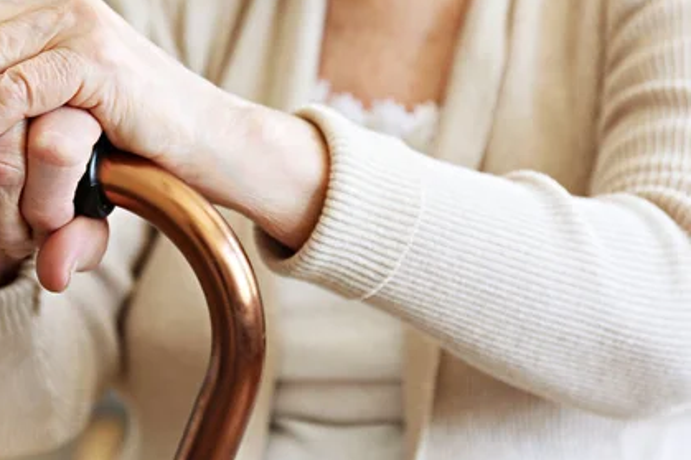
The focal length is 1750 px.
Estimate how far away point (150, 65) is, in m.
0.787
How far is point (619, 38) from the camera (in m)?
0.973
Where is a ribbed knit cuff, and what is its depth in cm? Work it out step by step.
Position in the image: (357, 211)
Edges: (332, 289), (380, 134)
Apparent span = √((380 − 332)² + (289 − 134)²) = 162 px
Actual span ≈ 7.6 cm
Depth = focal length × actual span ÷ apparent span = 1750 × 7.6 ÷ 162 = 82.1 cm
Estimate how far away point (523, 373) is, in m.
0.861
